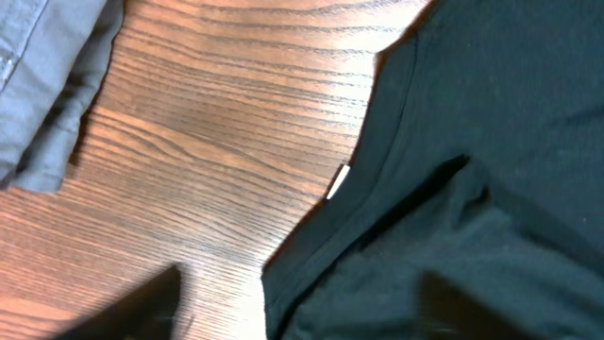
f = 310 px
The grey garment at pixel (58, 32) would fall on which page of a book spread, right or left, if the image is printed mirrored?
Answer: Right
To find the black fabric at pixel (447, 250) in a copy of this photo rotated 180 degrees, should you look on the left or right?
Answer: Left
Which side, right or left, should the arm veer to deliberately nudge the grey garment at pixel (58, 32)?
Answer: Left
